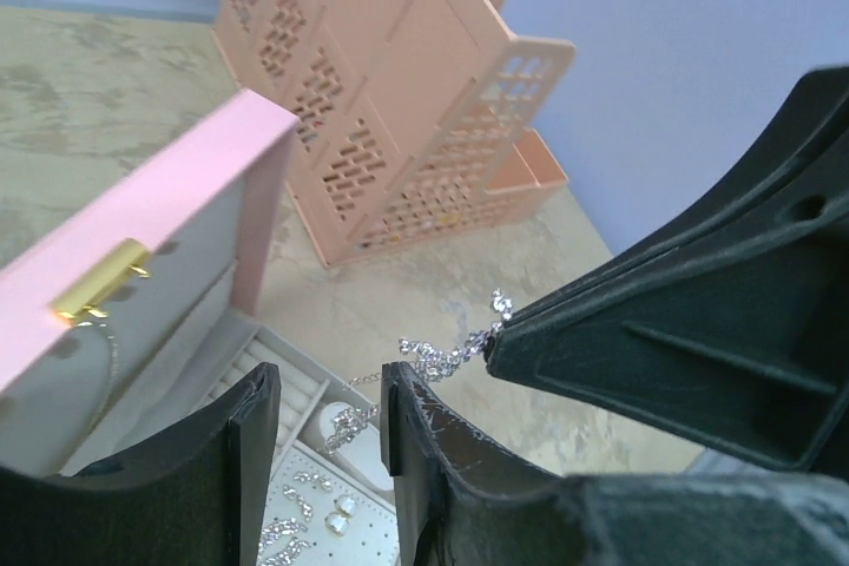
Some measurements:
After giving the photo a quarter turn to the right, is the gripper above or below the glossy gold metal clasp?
below
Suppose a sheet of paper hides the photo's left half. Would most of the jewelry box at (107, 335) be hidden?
yes
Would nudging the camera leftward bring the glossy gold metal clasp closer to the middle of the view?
yes
